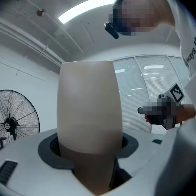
The z-distance from the camera to the folder at x=89, y=114 is 0.066 m.
The camera depth at pixel x=133, y=124 is 0.984 m.
The range from the camera to pixel x=87, y=140 is 0.063 m.
Pixel x=49, y=86 appears at a camera distance of 1.513 m.
When pixel x=71, y=108 and pixel x=125, y=126 are compared by camera distance, the farther is pixel x=125, y=126.
The depth of pixel x=104, y=123 is 0.067 m.
